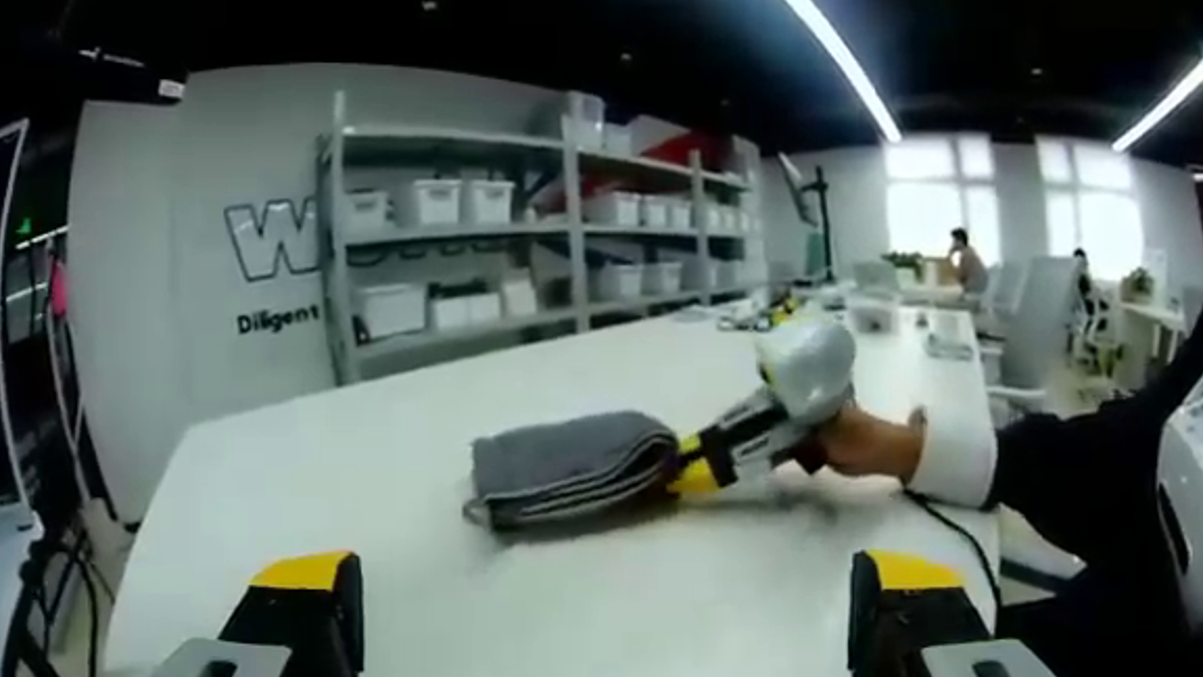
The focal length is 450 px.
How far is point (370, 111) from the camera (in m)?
2.302
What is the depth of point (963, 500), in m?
0.287
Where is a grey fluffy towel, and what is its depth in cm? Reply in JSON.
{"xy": [571, 469], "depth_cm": 38.5}
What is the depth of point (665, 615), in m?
0.253
